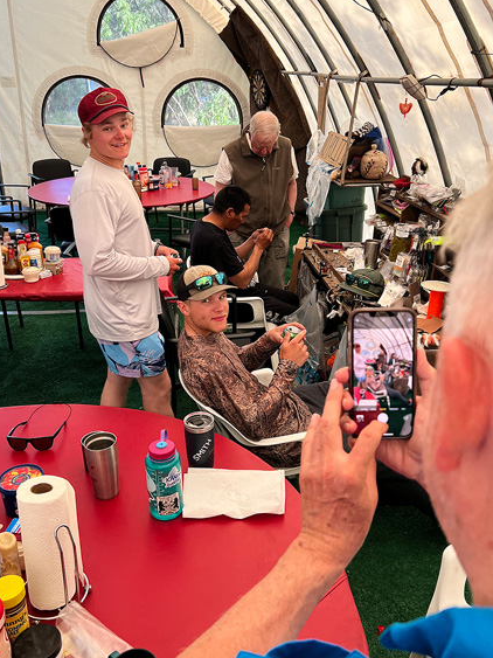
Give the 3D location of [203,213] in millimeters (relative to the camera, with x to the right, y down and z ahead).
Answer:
(-844, -2291, 10813)

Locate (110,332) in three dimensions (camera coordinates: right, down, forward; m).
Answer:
(-0.77, 0.02, 3.12)

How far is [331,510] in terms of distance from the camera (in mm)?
1068

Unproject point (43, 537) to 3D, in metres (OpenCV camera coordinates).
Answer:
(-0.49, 0.50, 1.35)

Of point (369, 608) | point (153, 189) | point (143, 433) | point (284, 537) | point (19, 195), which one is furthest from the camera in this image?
point (19, 195)

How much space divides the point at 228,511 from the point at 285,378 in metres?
0.96

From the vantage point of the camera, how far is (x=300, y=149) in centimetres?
925

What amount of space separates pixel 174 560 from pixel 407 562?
5.59 ft

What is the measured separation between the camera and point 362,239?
23.1 ft

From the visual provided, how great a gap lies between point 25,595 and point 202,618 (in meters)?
0.44

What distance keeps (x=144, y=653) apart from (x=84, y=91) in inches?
441

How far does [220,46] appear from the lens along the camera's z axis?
10.3 m

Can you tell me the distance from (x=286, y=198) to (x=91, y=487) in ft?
12.9

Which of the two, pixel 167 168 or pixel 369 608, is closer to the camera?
pixel 369 608

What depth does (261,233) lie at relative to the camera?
4.64 metres

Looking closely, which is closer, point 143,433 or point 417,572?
point 143,433

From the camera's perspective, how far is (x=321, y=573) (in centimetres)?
106

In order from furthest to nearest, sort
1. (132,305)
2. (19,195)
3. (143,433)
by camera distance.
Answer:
1. (19,195)
2. (132,305)
3. (143,433)

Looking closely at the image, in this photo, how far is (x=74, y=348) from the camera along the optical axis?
5.29 meters

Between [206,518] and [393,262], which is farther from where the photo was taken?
[393,262]

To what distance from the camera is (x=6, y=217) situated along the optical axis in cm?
764

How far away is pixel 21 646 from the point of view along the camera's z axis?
128 centimetres

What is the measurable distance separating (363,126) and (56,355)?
3.42 m
